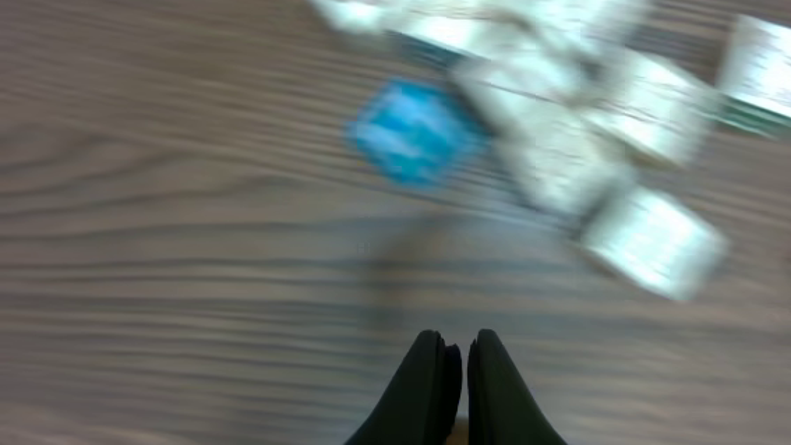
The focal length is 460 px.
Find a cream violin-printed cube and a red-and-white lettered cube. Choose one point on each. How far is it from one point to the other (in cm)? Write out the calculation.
Cream violin-printed cube: at (646, 240), depth: about 16.1 cm
Red-and-white lettered cube: at (581, 6), depth: about 16.0 cm
Offset in the image plane: about 8.6 cm
Depth offset = 16.1 - 16.0 = 0.1 cm
Distance = sqrt(offset in the image plane^2 + depth offset^2) = sqrt(8.6^2 + 0.1^2) = 8.6 cm
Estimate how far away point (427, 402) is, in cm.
6.8
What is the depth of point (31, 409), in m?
0.193
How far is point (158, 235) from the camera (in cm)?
19.3
